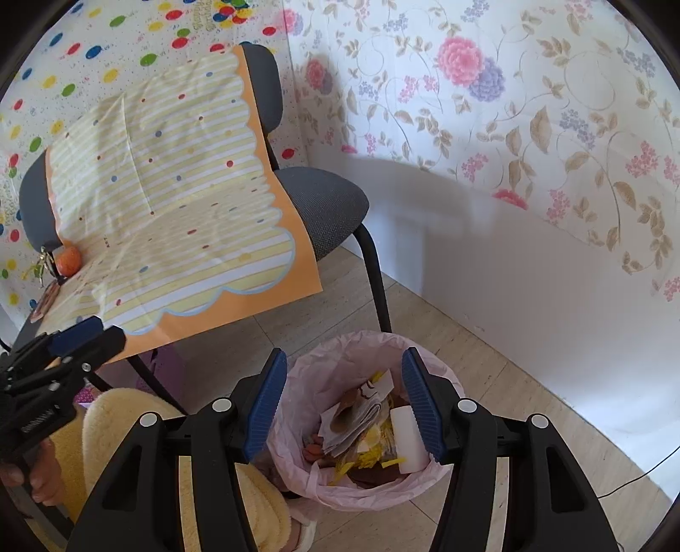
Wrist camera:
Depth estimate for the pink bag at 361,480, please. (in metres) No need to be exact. 0.32 meters.
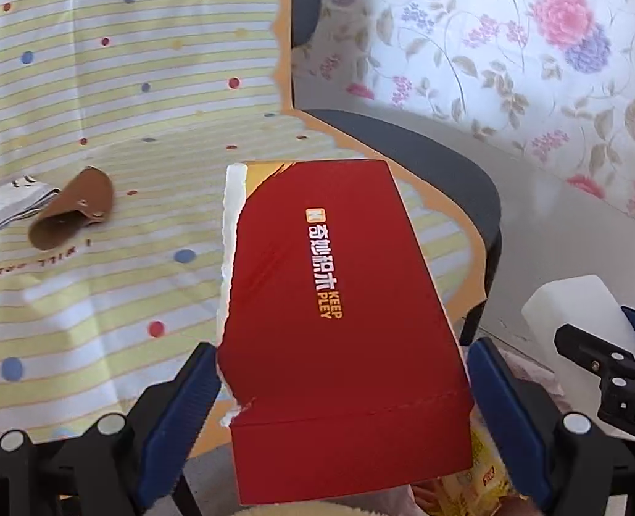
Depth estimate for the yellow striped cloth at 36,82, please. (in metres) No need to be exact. 0.30 meters.
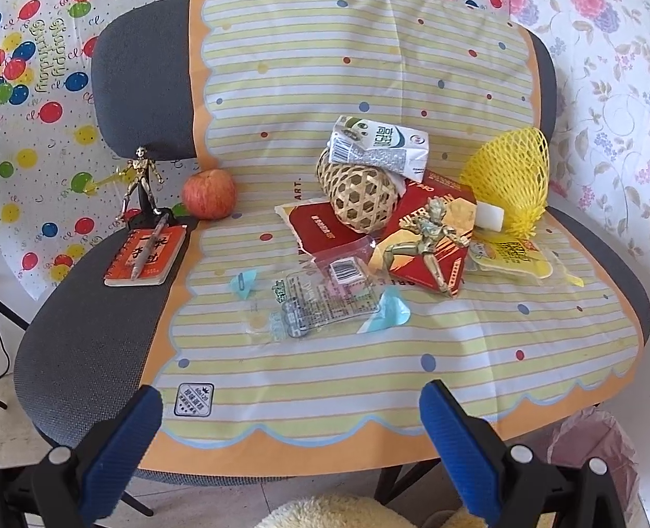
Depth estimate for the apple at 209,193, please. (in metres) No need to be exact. 0.39 meters.
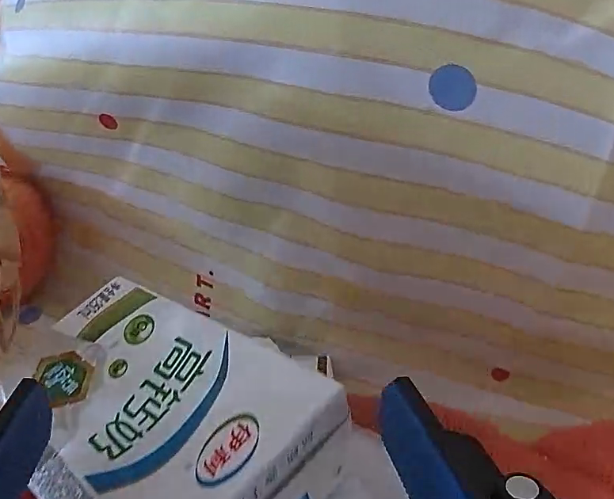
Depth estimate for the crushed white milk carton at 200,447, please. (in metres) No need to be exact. 0.11 meters.
